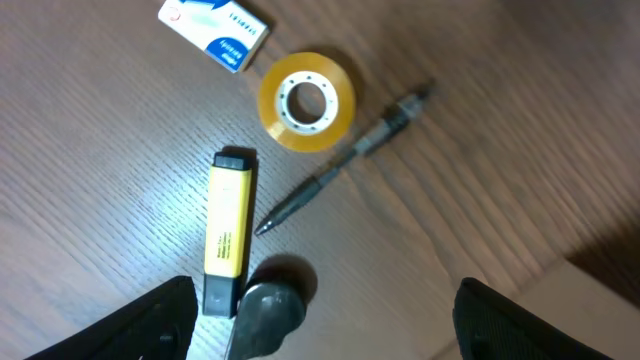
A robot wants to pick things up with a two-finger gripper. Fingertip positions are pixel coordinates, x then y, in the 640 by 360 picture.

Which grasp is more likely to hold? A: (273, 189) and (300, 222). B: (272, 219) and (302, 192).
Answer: A

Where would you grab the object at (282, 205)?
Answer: [[270, 187], [301, 225]]

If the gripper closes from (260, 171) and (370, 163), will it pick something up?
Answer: No

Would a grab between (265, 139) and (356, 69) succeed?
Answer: Yes

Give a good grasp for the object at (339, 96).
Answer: [[281, 40], [333, 161]]

